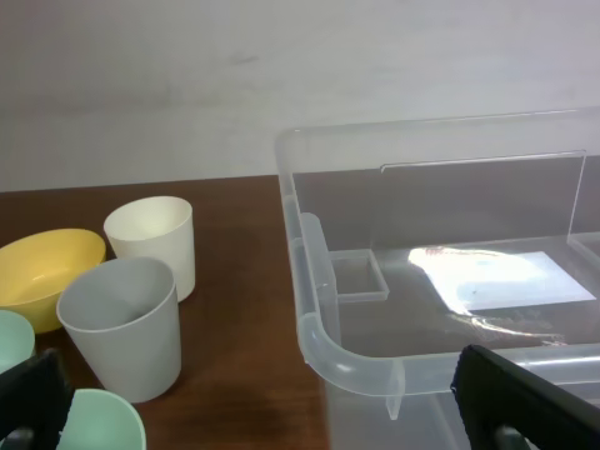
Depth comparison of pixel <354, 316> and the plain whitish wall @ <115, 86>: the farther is the plain whitish wall @ <115, 86>.
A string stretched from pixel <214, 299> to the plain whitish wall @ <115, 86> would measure 368 mm.
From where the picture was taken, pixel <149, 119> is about 580 mm away.
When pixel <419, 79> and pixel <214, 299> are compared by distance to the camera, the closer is pixel <214, 299>.
